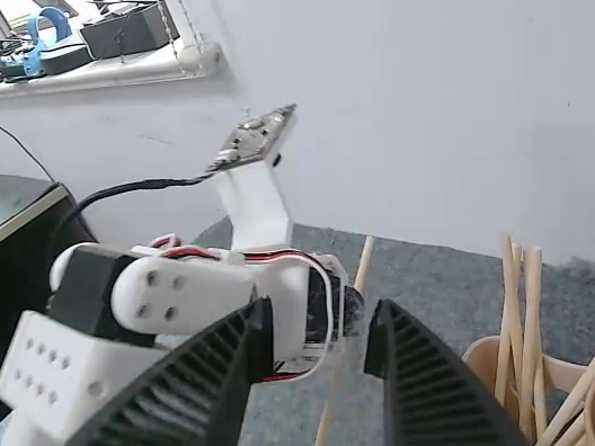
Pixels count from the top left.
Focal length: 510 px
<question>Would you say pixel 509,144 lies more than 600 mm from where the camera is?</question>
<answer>no</answer>
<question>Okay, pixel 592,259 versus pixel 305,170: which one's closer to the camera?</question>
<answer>pixel 592,259</answer>
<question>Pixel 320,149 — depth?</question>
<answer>about 601 mm</answer>
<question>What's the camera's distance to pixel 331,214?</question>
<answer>about 668 mm</answer>
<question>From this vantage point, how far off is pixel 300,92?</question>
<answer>about 561 mm</answer>
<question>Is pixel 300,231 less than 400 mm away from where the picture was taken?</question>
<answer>no</answer>
